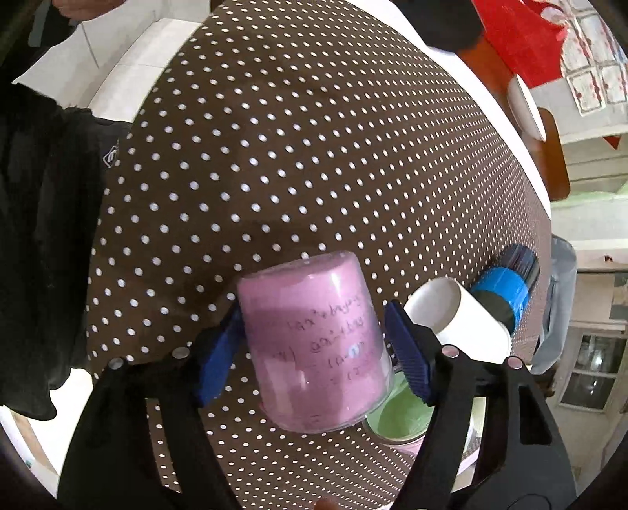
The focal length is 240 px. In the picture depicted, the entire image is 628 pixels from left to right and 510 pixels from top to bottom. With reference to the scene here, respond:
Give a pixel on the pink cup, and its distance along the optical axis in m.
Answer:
(314,349), 0.077 m

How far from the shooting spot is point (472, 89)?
24.4 cm

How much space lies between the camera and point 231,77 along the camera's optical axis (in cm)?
11.7

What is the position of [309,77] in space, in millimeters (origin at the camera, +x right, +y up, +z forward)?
(-4, 115, 140)

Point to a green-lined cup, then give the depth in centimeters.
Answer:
[400,418], 12.7 centimeters

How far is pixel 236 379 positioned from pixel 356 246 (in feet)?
0.357

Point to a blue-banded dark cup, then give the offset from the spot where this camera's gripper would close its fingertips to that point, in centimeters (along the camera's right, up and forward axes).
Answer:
(506,285), offset (16.9, -0.1, 3.4)

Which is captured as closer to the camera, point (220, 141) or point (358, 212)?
point (220, 141)

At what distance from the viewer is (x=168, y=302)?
10.4 cm

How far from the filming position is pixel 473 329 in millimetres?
129

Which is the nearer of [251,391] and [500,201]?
[251,391]

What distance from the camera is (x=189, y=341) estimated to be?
0.351 ft

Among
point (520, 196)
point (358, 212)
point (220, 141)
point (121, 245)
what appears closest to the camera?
point (121, 245)

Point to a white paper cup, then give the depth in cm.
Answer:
[459, 318], 12.6 cm

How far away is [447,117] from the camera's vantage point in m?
0.205

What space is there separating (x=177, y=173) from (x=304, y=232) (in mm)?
76

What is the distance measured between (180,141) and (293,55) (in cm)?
10.2

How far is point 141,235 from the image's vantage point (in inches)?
3.87

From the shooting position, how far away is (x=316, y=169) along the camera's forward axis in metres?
0.139

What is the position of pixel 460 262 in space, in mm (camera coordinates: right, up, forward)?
(138, -19, 201)

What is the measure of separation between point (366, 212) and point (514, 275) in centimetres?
16.4
